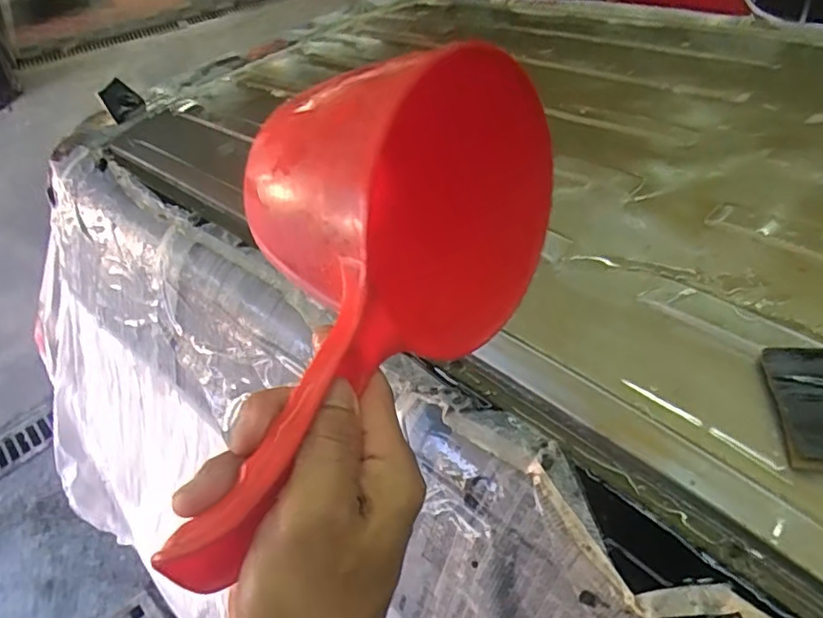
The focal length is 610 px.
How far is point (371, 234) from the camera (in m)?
0.232
